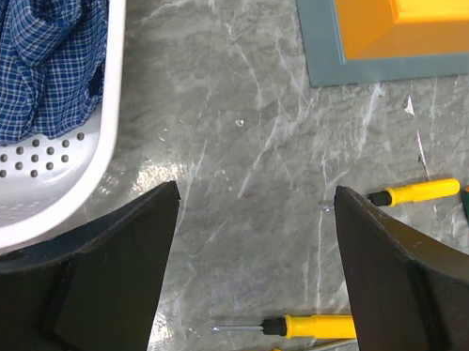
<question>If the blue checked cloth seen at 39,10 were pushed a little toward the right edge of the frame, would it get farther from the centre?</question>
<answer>no</answer>
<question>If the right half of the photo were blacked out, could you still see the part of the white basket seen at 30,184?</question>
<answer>yes</answer>
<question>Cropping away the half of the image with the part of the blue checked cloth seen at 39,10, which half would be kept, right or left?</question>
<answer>right</answer>
